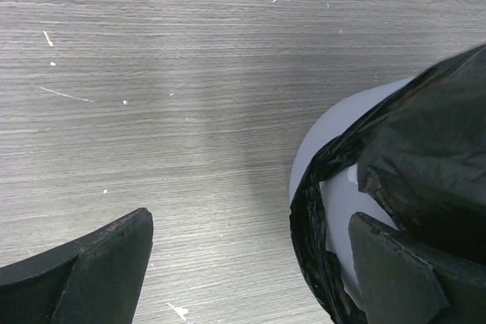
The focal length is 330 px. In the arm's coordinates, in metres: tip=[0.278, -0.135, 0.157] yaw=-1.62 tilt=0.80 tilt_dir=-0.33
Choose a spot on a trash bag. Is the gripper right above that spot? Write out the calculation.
Trash bag: at (461, 149)
Going straight down, the gripper lands at: (207, 181)
Offset right in the image ≈ 0.049 m
Offset up in the image ≈ 0.032 m
Image right, in the arm's axes = (cos(yaw), sin(yaw)) = (cos(-1.62), sin(-1.62)) = (-0.049, -0.999)
Image up, in the arm's axes = (-sin(yaw), cos(yaw)) = (0.999, -0.049)
Move = offset right · image right + offset up · image up = 0.049 · (-0.049, -0.999) + 0.032 · (0.999, -0.049) = (0.030, -0.051) m
Goal = tip + move = (0.278, -0.135) + (0.030, -0.051) = (0.308, -0.186) m
Length of the move = √(0.030² + (-0.051)²) = 0.059 m
Lined up (within 0.02 m)? 0.059 ≥ 0.02, so no
